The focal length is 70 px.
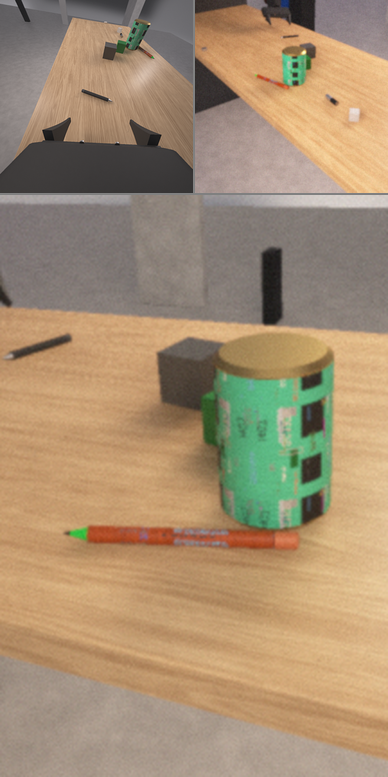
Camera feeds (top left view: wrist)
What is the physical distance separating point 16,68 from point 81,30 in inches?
48.82

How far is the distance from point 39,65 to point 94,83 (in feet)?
4.609

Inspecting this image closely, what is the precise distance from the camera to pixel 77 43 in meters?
0.360

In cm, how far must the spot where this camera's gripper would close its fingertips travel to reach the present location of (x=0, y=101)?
122.5

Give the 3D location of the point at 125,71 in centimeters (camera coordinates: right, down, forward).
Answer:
(10.9, -9.7, 28.3)

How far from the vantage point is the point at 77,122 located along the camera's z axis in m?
0.154

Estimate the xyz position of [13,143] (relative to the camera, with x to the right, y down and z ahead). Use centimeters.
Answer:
(-68.5, 39.3, 61.3)

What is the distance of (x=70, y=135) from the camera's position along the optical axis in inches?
5.49

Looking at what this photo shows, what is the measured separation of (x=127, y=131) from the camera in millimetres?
157

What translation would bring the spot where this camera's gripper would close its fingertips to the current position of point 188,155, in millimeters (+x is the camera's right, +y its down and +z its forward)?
(178, 77, 23)

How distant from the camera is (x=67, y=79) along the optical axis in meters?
0.219

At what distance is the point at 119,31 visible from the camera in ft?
1.804

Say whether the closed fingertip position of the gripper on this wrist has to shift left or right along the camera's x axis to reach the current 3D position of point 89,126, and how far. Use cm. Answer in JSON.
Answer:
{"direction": "left", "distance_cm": 1.9}

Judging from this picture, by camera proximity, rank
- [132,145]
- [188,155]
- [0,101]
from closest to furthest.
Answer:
1. [132,145]
2. [188,155]
3. [0,101]

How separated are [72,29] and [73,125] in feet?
1.920

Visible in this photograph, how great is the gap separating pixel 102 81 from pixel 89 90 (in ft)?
0.188

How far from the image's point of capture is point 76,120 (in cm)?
15.6

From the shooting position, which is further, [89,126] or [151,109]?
[151,109]

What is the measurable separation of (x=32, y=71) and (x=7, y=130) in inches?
32.62

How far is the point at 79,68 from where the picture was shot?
25.6 cm

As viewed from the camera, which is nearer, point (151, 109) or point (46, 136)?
point (46, 136)

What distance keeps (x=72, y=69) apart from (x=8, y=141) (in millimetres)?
887

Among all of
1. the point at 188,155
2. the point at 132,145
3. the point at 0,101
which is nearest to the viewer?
the point at 132,145

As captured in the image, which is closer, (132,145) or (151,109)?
(132,145)

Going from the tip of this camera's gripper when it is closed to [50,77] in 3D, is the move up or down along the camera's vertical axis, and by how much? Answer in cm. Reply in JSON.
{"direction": "up", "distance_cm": 9.3}

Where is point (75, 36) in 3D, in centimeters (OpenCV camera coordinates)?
(-11.6, -32.6, 40.5)

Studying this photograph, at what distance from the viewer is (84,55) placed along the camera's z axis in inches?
12.20
